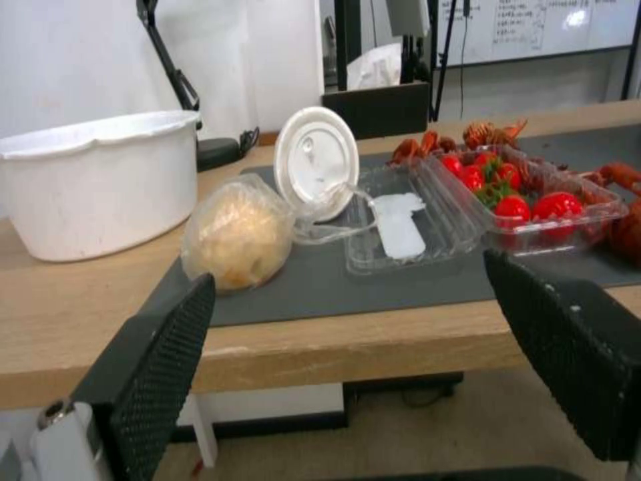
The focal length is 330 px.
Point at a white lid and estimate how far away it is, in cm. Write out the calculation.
Position in the image: (317, 152)
Edges: (274, 164), (358, 164)
Apparent size = 358 - 274 = 84 px
Actual size ≈ 8.9 cm
Depth = focal length * actual size / apparent size = 330 * 8.9 / 84 = 35.0 cm
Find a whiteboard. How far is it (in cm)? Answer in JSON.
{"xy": [506, 29], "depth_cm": 230.2}
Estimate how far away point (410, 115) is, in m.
0.70
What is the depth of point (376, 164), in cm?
53.0
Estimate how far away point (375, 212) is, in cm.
33.7
